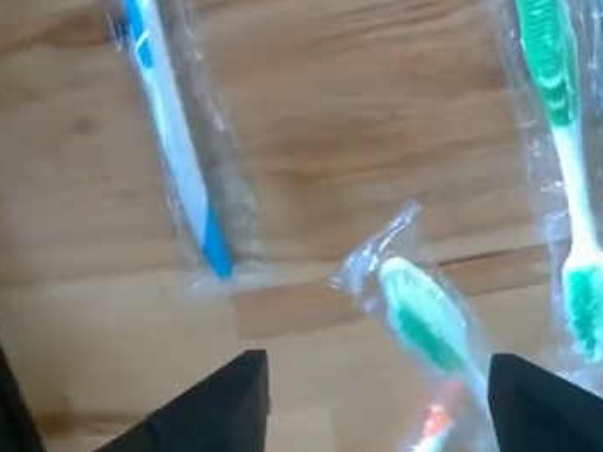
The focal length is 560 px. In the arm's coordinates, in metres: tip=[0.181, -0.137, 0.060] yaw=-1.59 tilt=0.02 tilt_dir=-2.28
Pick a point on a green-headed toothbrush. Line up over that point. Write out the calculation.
Green-headed toothbrush: at (423, 318)
Spot straight below the gripper: (356, 274)
Error right in the image ≈ 0.014 m
Error up in the image ≈ 0.000 m
Image right, in the arm's axes = (cos(yaw), sin(yaw)) = (cos(-1.59), sin(-1.59)) = (-0.019, -1.000)
Image up, in the arm's axes = (-sin(yaw), cos(yaw)) = (1.000, -0.019)
Move = error right × image right + error up × image up = 0.014 × (-0.019, -1.000) + 0.000 × (1.000, -0.019) = (0.000, -0.014) m
Target = tip + move = (0.181, -0.137) + (0.000, -0.014) = (0.181, -0.151) m
Distance to move = √(0.000² + (-0.014)²) = 0.014 m
Already lined up (within 0.02 m)? 0.014 < 0.02, so yes
